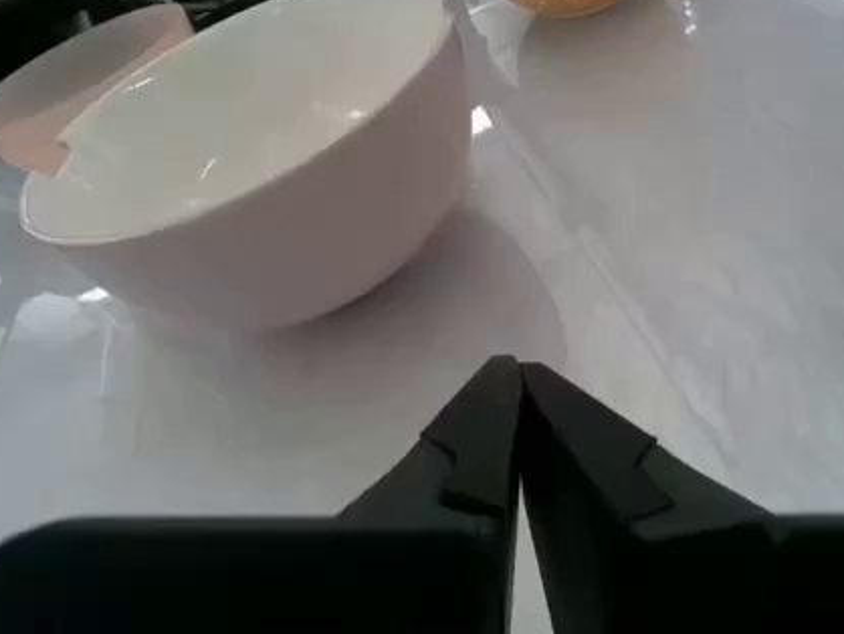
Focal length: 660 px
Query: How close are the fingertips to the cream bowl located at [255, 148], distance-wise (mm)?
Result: Around 274 millimeters
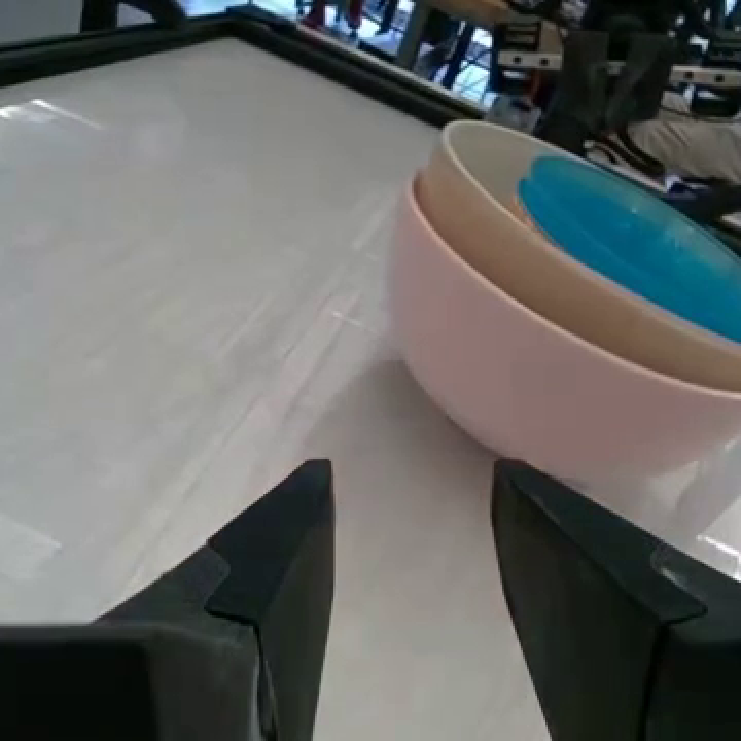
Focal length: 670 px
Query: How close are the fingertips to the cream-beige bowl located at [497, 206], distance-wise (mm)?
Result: Around 153 millimeters
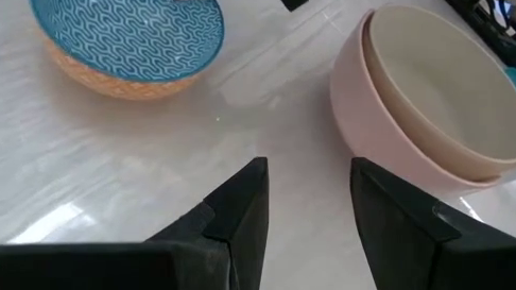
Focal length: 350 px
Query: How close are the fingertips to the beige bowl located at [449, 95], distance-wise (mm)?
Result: Around 305 millimeters
